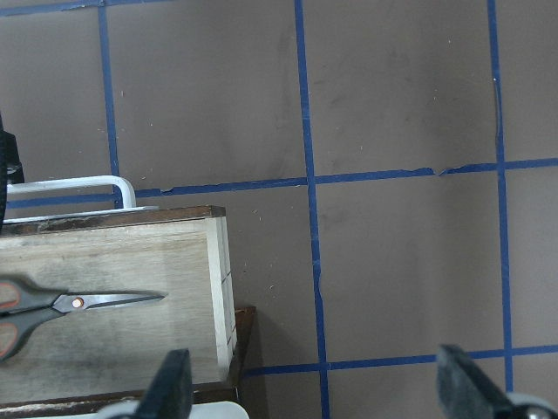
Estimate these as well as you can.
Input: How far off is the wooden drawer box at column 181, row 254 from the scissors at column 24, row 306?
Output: 5.7 inches
